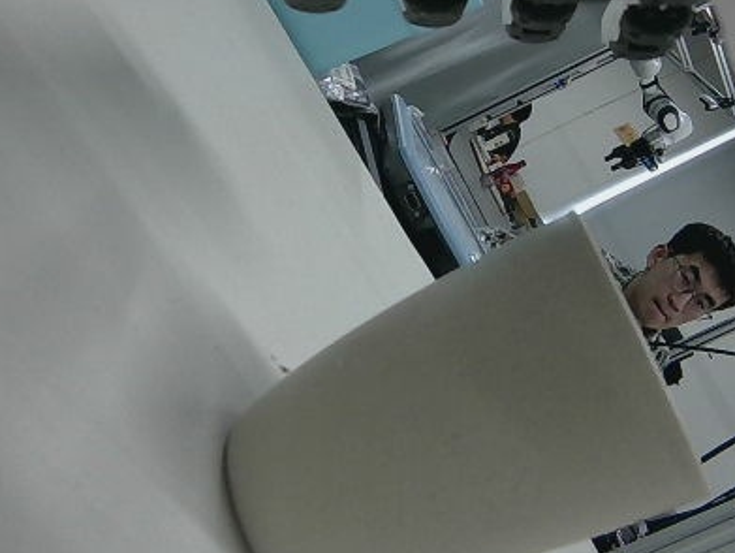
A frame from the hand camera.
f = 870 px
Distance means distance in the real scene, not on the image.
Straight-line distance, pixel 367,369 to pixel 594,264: 5.9 centimetres.
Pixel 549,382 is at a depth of 18.3 centimetres.
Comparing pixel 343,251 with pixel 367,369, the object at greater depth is pixel 343,251.
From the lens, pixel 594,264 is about 18.8 centimetres away.
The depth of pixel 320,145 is 49.5 centimetres.
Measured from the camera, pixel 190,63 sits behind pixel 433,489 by 14.9 centimetres.
